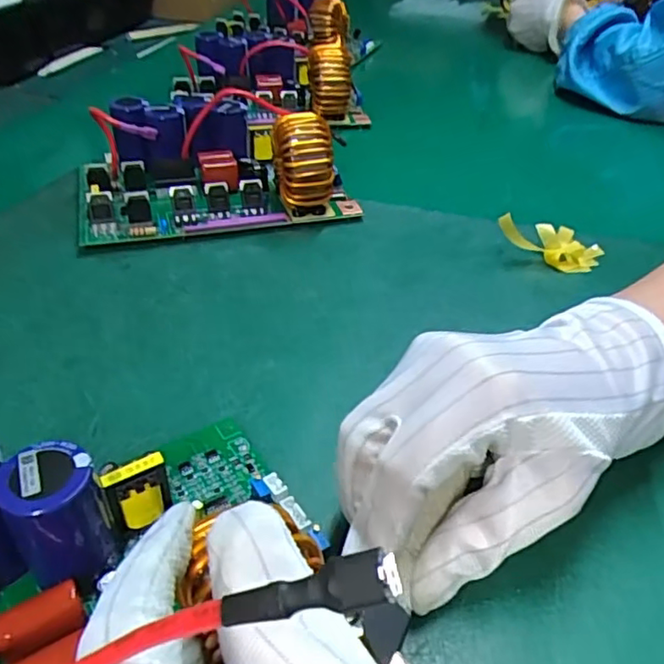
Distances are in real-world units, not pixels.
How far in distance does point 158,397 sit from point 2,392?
0.075 metres

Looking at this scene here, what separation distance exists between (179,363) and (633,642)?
0.235 metres

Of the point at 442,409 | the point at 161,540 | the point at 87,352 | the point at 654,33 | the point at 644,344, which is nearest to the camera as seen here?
the point at 161,540

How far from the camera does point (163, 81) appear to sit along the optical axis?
712 millimetres

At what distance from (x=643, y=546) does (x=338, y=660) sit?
0.558 ft

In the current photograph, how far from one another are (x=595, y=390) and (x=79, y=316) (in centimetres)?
27.6

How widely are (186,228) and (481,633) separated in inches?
12.05

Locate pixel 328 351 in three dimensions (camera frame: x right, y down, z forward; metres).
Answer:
(-0.002, 0.010, 0.337)

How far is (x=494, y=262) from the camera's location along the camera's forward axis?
0.411 metres

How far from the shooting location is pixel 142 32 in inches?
31.81

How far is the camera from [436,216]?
454 millimetres

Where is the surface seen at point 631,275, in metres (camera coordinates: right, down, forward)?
(0.198, -0.037, 0.407)

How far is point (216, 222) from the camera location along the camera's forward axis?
421mm

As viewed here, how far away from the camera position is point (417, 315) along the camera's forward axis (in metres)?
0.368

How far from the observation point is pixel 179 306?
1.193ft

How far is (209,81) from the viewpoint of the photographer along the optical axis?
59.1 centimetres

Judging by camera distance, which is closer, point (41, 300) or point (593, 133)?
point (41, 300)

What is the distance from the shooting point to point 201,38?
61.0cm

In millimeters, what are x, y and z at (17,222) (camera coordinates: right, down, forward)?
(-216, -75, 422)

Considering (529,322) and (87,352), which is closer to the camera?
(87,352)

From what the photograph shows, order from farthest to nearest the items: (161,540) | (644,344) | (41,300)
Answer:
1. (41,300)
2. (644,344)
3. (161,540)

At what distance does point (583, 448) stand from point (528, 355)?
3.6 cm
